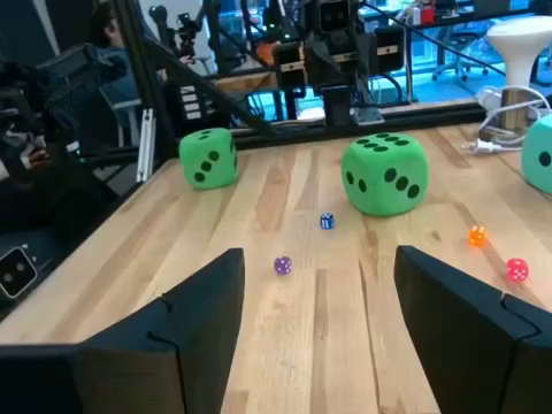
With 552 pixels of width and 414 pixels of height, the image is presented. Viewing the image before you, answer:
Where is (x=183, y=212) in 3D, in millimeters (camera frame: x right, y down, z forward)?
(-134, 7, 554)

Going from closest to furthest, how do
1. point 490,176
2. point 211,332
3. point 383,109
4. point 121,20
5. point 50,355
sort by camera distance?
1. point 50,355
2. point 211,332
3. point 490,176
4. point 121,20
5. point 383,109

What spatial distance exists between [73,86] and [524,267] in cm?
98.0

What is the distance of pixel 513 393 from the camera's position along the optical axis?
0.201 ft

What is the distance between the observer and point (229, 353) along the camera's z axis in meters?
0.089

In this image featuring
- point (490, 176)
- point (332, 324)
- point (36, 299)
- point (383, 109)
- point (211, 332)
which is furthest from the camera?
point (383, 109)

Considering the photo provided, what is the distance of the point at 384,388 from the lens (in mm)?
250

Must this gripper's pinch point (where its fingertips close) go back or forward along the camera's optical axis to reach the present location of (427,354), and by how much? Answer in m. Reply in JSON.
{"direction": "back", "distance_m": 0.018}

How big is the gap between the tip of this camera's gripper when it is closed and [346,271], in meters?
0.267

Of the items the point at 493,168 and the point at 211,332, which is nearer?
the point at 211,332

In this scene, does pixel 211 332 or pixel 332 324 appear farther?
pixel 332 324

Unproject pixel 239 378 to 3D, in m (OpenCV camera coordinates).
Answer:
(-0.027, 0.127, 0.278)

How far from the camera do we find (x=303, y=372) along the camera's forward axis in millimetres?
274

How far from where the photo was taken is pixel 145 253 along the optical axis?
467 mm

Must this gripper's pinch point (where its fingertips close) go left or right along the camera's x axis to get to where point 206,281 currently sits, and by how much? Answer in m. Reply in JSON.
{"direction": "left", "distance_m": 0.031}

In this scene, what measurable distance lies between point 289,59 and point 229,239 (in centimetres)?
26.7

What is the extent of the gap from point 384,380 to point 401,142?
0.274 m

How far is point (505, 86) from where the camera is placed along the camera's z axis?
0.567 m

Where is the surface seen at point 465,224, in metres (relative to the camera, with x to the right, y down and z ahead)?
(0.207, 0.019, 0.400)

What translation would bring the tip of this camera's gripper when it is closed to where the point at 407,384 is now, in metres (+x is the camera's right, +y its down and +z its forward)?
(0.074, 0.102, 0.140)

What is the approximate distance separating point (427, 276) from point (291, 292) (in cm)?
27.3

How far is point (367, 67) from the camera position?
0.495m

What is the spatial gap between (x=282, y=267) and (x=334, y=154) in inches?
13.27

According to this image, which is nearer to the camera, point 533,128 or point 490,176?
point 533,128

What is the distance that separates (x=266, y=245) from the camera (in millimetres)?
435

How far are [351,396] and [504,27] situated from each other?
55.6 cm

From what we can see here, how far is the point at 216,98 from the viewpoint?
2.343 ft
